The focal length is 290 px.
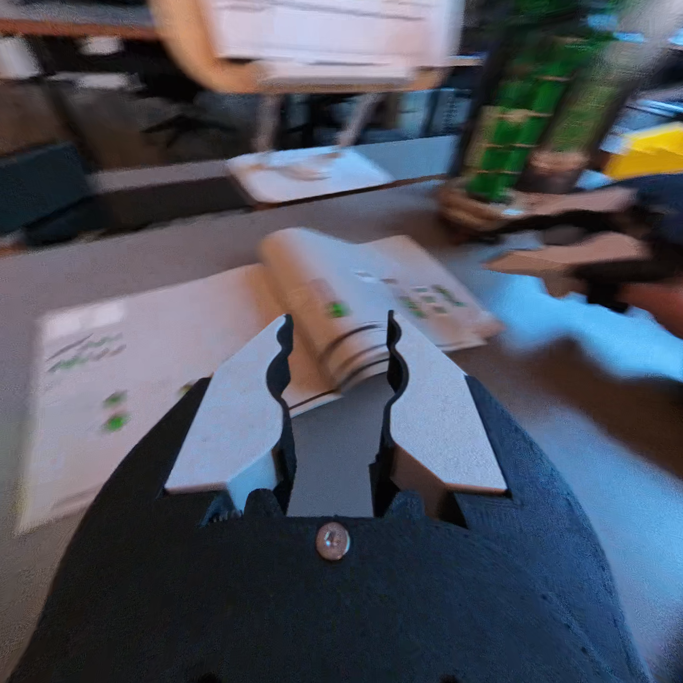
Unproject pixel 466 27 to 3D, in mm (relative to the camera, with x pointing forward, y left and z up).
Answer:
(1605, -701, 1761)

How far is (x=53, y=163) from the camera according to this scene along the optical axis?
319 mm

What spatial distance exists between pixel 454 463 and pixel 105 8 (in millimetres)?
1946

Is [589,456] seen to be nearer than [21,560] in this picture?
No

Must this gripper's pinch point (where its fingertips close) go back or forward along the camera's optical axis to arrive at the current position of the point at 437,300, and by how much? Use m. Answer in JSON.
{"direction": "forward", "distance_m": 0.150}

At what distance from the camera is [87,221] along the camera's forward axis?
1.094 feet

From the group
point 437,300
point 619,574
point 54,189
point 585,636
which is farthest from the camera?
point 54,189

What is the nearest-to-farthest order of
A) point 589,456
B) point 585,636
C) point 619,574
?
point 585,636
point 619,574
point 589,456

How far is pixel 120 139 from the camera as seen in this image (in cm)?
217.4

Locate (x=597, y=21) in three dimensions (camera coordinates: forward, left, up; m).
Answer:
(0.219, -0.196, 0.245)

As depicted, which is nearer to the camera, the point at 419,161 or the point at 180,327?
the point at 180,327

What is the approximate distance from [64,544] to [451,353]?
11.33 inches

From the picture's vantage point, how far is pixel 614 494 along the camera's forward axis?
0.196 m

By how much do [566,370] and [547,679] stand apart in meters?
0.287

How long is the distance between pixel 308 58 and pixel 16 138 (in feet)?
10.074

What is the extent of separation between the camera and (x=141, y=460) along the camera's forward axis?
6.8 cm

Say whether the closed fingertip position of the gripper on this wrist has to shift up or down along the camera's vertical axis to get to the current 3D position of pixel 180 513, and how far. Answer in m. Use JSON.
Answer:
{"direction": "down", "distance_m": 0.049}

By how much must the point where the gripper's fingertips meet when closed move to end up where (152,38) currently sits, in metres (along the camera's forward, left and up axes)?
(0.870, 0.676, 1.066)

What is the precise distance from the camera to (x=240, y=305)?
0.271 meters

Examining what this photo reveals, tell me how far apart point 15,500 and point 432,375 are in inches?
9.44

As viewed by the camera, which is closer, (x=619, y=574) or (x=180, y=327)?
(x=619, y=574)

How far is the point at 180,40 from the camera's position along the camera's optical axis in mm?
259

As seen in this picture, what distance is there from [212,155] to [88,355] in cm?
243.6

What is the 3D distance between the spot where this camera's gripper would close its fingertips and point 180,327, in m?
0.170

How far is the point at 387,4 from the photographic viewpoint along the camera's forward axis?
318mm

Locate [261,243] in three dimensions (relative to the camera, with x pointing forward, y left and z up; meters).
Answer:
(0.337, 0.094, 0.116)

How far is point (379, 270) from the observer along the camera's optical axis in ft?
1.061
